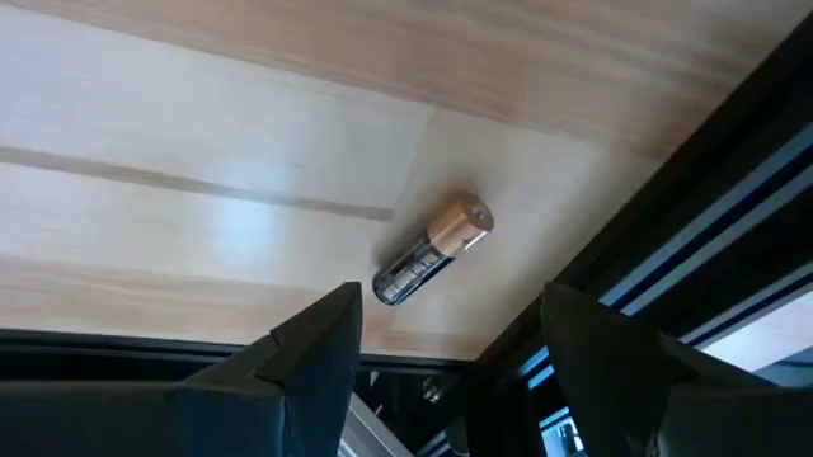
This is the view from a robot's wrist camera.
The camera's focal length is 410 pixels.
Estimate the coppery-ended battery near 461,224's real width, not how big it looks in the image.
0.013 m
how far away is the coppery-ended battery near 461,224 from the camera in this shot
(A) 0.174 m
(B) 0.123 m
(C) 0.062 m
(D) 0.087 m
B
